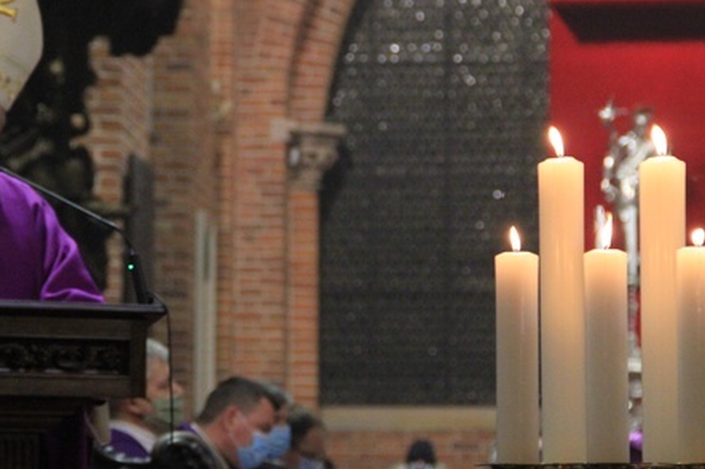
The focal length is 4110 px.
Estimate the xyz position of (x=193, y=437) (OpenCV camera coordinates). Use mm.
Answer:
(-434, 556, 11226)

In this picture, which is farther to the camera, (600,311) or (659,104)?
(659,104)

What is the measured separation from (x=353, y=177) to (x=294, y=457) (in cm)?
1270

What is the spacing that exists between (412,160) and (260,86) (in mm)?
1387

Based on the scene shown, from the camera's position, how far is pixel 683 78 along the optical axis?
27.2 m

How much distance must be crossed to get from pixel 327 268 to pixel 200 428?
18148mm

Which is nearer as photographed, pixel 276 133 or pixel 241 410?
pixel 241 410

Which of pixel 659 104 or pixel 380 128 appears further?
pixel 380 128

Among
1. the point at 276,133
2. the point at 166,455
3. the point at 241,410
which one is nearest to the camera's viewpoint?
the point at 166,455

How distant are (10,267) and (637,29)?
18.6 m

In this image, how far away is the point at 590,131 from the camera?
27.0 metres

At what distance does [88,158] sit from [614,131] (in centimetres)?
983

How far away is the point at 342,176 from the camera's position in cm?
3340

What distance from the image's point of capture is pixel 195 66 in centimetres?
2977

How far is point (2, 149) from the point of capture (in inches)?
652

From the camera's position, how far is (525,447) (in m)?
5.09

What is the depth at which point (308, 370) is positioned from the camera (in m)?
32.8

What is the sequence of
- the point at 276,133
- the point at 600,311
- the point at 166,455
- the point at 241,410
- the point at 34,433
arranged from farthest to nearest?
the point at 276,133 → the point at 241,410 → the point at 166,455 → the point at 34,433 → the point at 600,311

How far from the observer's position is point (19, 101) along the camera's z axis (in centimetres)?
1702

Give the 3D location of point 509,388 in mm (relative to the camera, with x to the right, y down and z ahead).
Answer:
(198, 194, 5176)

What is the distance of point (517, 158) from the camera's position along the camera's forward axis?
32.9 metres

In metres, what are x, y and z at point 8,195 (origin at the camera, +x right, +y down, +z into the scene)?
(-0.78, -0.09, 9.31)

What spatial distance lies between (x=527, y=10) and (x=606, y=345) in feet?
92.5
